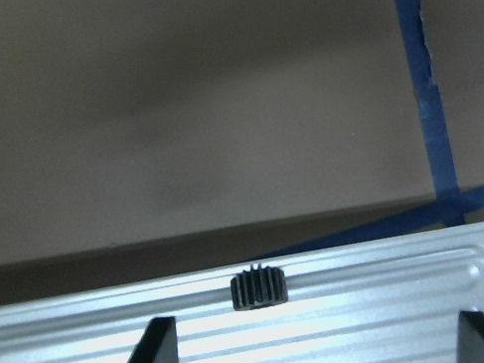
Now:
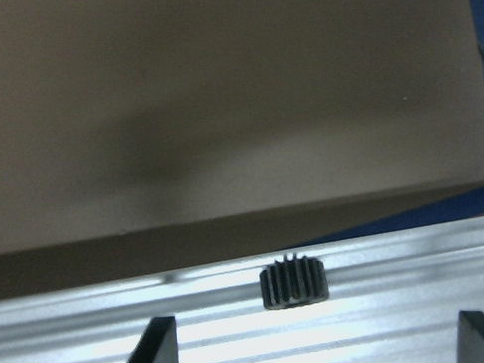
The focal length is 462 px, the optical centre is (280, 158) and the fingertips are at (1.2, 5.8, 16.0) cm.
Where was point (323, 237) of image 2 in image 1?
[283, 250]
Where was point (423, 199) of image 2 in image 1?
[369, 217]
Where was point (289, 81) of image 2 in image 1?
[258, 116]
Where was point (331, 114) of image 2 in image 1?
[293, 146]
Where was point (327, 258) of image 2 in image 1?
[287, 267]
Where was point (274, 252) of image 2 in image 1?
[242, 262]
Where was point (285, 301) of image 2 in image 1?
[250, 304]
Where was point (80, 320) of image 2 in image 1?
[77, 320]
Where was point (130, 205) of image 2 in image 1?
[120, 221]
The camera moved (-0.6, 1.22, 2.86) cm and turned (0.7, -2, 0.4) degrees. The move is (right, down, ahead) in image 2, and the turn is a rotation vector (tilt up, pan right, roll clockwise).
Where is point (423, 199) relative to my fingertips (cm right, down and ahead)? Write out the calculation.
Match in image 1: (369, 217)
Lens distortion: small
Without the rotation = (369, 217) rotated by (-0.7, 2, -0.4) degrees = (386, 223)
Disparity in x = 386 - 423 = -37 px
Pixels from centre = 386 - 280 = 106 px
Depth = (focal length · move right - pixels from centre · move ahead) / disparity = (462 · (-0.6) - 106 · 2.86) / (-37) = (-277.2 - 303.16) / (-37) = -580.36 / (-37) = 15.7 cm
Right of the camera = (x - centre x) · depth / focal length = (423 - 280) · 15.7 / 462 = 4.9 cm
Down from the camera = (y - centre y) · depth / focal length = (199 - 158) · 15.7 / 462 = 1.4 cm
Offset = (right, down, depth) - fingertips = (4.9, 1.4, 15.7) - (1.2, 5.8, 16.0) = (3.7, -4.4, -0.3) cm
Between the fingers? no
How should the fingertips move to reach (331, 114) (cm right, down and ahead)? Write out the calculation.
Match in image 1: (293, 146)
Lens distortion: small
Without the rotation = (293, 146) rotated by (-0.7, 2, -0.4) degrees = (309, 151)
Disparity in y = 151 - 114 = 37 px
Pixels from centre = 151 - 158 = -7 px
Depth = (focal length · move down - pixels from centre · move ahead) / disparity = (462 · 1.22 - (-7) · 2.86) / 37 = (563.64 - (-20.02)) / 37 = 583.66 / 37 = 15.8 cm
Right of the camera = (x - centre x) · depth / focal length = (331 - 280) · 15.8 / 462 = 1.7 cm
Down from the camera = (y - centre y) · depth / focal length = (114 - 158) · 15.8 / 462 = -1.5 cm
Offset = (right, down, depth) - fingertips = (1.7, -1.5, 15.8) - (1.2, 5.8, 16.0) = (0.5, -7.3, -0.2) cm
Between the fingers? no
